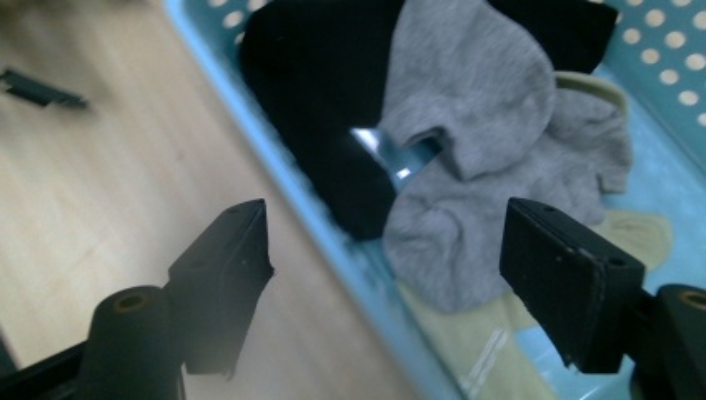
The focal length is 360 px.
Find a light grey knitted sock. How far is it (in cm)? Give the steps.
Position in the image: (442, 237)
Opposite edges: (398, 278), (620, 113)
Size in pixels = sqrt((620 - 398)^2 + (278 - 113)^2) = 277 px
Actual size ≈ 14.3 cm
Depth = focal length * actual size / size in pixels = 360 * 14.3 / 277 = 18.6 cm
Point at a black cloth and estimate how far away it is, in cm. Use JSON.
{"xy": [315, 49], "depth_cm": 22.0}
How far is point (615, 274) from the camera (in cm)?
6.5
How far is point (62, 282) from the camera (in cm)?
22.4
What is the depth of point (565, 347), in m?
0.07
